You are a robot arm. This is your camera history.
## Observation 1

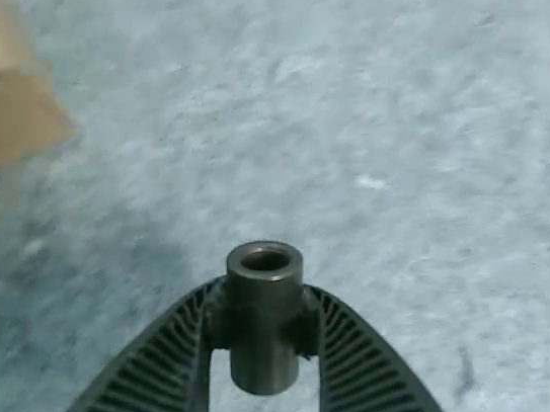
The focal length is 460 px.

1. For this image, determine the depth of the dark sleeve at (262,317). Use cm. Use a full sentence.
Along the camera's viewing axis, the dark sleeve at (262,317) is 10.7 cm out.
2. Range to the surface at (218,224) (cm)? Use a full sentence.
The camera sees the surface at (218,224) at a depth of 19.2 cm.
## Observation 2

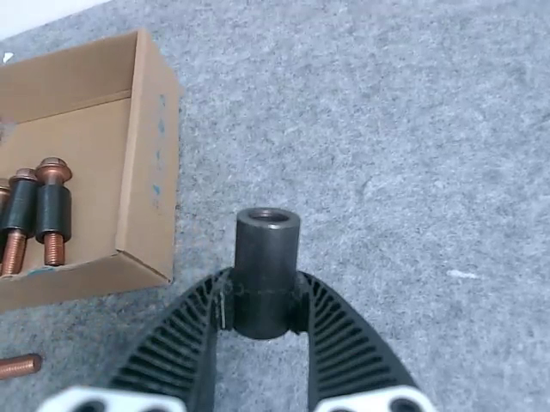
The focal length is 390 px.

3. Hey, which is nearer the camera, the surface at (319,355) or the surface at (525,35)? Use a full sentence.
Between the surface at (319,355) and the surface at (525,35), the one more in the foreground is the surface at (319,355).
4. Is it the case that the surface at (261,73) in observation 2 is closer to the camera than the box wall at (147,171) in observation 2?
No
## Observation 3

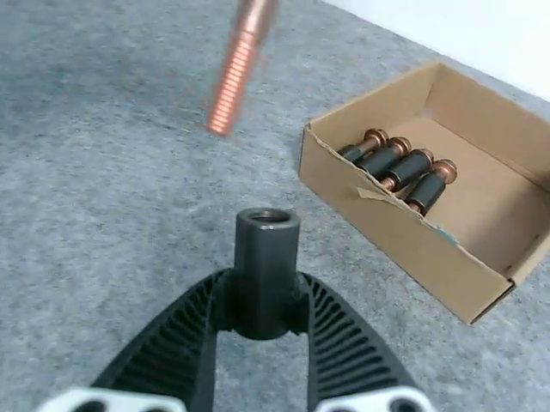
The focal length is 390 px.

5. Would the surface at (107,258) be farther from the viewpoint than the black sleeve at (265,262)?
Yes
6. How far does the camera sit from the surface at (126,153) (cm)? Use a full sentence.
The surface at (126,153) appears at a camera distance of 29.4 cm.
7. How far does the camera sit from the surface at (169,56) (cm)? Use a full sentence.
The surface at (169,56) is at a depth of 38.7 cm.
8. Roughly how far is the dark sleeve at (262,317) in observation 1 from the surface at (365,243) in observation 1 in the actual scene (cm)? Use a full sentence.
The estimated distance from the surface at (365,243) in observation 1 to the dark sleeve at (262,317) in observation 1 is 9.4 cm.
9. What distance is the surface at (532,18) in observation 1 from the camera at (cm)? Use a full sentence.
The range from the camera to the surface at (532,18) in observation 1 is 21.9 cm.
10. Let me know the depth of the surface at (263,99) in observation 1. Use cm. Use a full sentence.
From where the picture was taken, the surface at (263,99) in observation 1 is about 20.5 cm away.
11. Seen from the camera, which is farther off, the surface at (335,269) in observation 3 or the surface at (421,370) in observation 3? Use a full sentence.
Looking at the surface at (335,269) in observation 3 and the surface at (421,370) in observation 3, the one further back is the surface at (335,269) in observation 3.
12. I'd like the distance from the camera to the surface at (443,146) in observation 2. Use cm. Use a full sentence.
From where the picture was taken, the surface at (443,146) in observation 2 is about 22.2 cm away.
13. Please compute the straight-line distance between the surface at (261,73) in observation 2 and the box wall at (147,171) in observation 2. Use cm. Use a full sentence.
The distance of the surface at (261,73) in observation 2 from the box wall at (147,171) in observation 2 is about 11.9 cm.
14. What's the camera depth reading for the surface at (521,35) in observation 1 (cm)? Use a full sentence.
The surface at (521,35) in observation 1 appears at a camera distance of 21.7 cm.
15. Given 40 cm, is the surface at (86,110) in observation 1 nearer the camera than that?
Yes
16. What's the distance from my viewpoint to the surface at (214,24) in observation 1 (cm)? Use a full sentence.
The surface at (214,24) in observation 1 is at a depth of 21.4 cm.
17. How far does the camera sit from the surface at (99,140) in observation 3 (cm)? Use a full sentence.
Relative to the camera, the surface at (99,140) in observation 3 sits at a depth of 30.0 cm.
